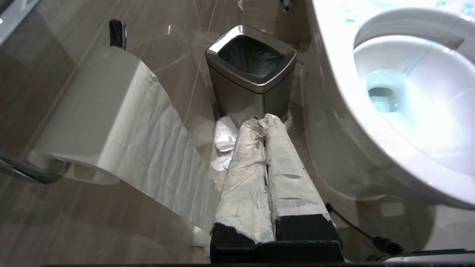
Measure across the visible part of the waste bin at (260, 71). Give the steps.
Real span ≈ 23.9 cm
Edge pixels: (212, 81), (294, 64)
Span in pixels = √((294 − 212)² + (81 − 64)²) = 84 px
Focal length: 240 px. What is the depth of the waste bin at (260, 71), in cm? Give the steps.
Depth = focal length × real span ÷ span in pixels = 240 × 23.9 ÷ 84 = 68.3 cm
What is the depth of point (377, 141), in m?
0.362
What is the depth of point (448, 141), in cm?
49.1
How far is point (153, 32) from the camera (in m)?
0.408
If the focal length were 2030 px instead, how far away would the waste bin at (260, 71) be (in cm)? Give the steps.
Depth = focal length × real span ÷ span in pixels = 2030 × 23.9 ÷ 84 = 577.6 cm
